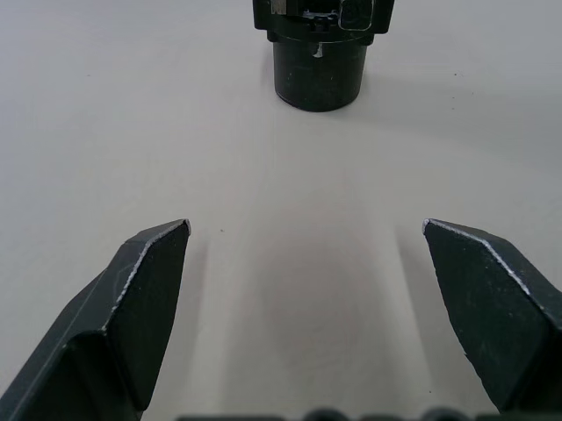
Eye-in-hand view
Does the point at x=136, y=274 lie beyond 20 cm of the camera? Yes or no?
no
